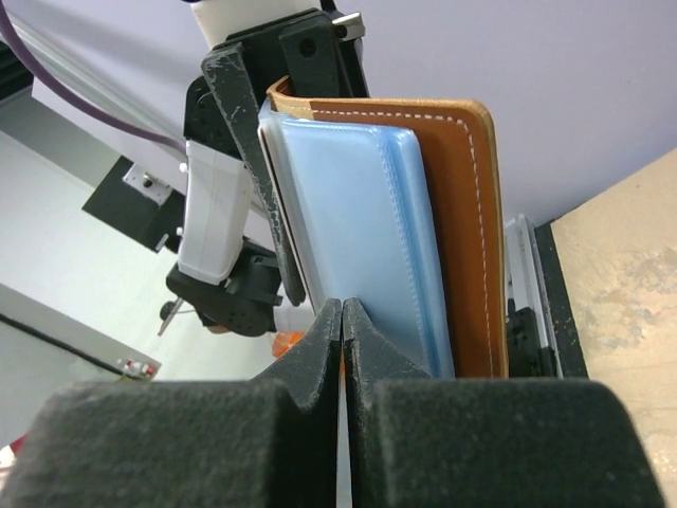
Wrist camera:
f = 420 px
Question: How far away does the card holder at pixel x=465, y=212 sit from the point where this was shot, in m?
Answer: ~0.10 m.

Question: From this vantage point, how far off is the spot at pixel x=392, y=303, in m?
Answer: ~0.12 m.

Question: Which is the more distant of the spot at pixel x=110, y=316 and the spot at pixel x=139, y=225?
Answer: The spot at pixel x=110, y=316.

